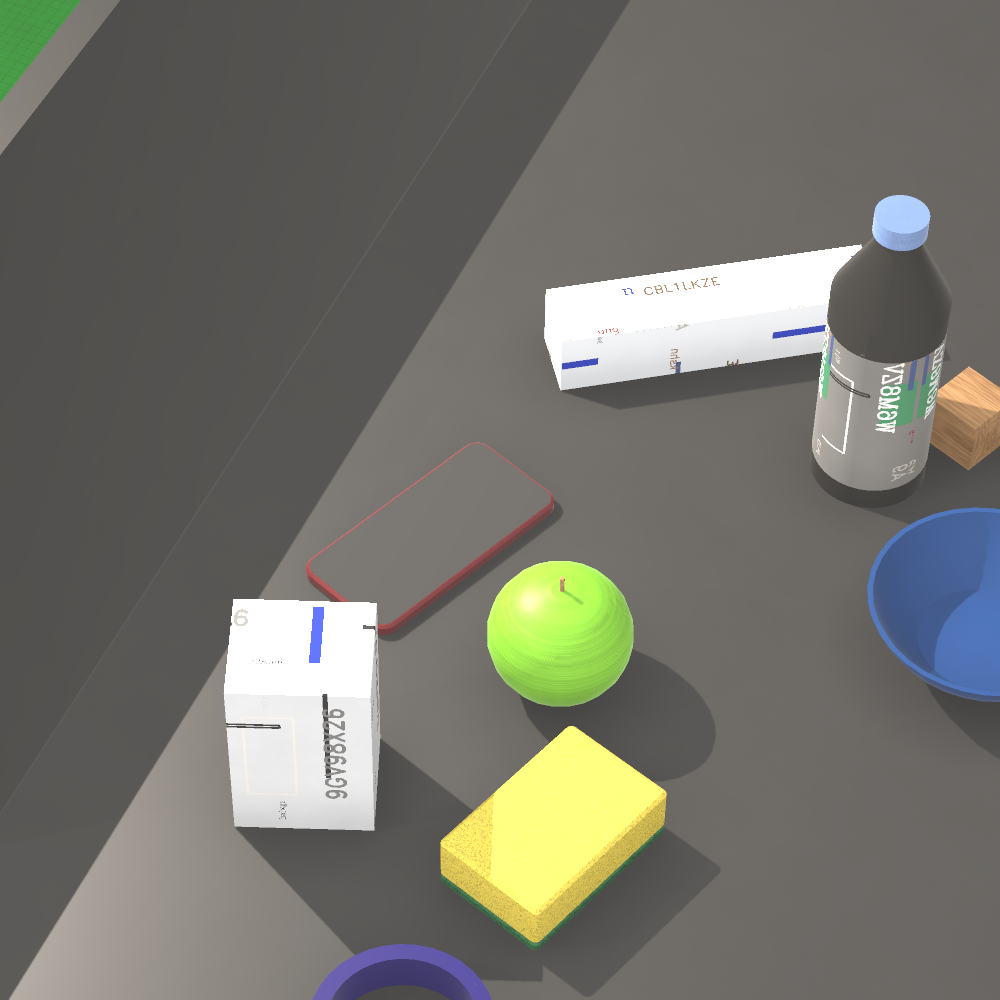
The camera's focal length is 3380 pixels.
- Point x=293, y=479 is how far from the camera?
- 1.95 metres
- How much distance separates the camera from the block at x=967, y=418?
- 1.94 metres
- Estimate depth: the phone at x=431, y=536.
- 1.91 metres
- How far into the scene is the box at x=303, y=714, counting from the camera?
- 1.71 metres
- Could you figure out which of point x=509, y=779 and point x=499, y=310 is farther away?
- point x=499, y=310
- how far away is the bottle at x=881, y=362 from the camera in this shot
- 1.85 metres
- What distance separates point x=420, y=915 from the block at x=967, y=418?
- 0.45 metres
